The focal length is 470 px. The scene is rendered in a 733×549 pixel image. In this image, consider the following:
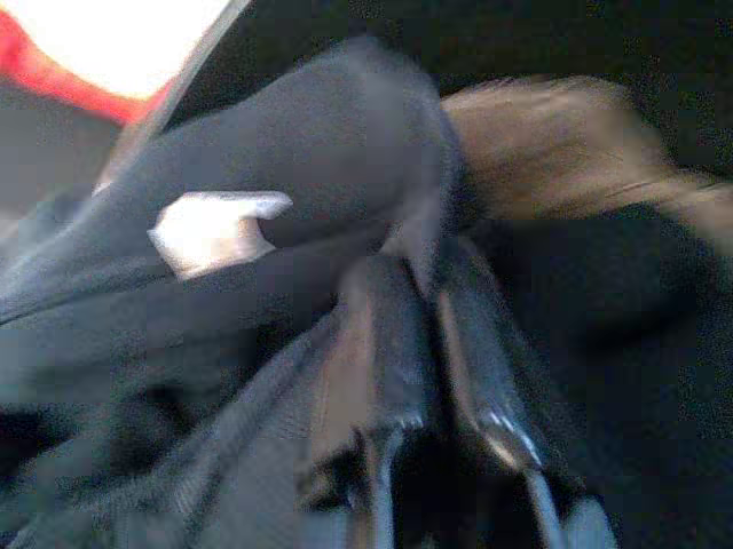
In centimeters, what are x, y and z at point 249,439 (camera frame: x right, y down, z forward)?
(-1.8, 2.7, 7.3)

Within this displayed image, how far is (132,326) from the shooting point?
0.09 metres

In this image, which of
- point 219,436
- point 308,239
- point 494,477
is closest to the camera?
point 494,477

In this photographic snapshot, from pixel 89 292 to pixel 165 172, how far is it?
3.4 cm

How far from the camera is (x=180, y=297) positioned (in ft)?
0.32

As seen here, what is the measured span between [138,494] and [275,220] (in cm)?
6.0

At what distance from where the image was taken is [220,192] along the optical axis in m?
0.11

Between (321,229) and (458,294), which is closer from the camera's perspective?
(458,294)

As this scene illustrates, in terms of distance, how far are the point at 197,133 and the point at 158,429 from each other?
7.2 cm

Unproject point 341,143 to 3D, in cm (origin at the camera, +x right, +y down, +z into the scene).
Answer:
(-0.6, -3.0, 10.9)

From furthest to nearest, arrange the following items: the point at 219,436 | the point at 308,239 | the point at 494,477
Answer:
the point at 308,239
the point at 219,436
the point at 494,477

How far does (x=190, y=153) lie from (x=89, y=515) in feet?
0.27

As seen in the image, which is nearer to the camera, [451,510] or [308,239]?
[451,510]

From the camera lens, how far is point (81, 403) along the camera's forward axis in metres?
0.10

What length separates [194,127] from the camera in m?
0.12

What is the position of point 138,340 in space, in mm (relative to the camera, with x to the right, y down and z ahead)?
(-46, 14, 93)

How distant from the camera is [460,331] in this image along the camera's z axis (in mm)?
61

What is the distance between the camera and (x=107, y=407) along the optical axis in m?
0.10

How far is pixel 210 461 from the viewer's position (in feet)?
0.25

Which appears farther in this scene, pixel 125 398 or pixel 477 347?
pixel 125 398

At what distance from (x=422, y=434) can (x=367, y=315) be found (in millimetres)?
19

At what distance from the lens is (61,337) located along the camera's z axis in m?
0.09

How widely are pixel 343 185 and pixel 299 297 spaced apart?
0.03 m
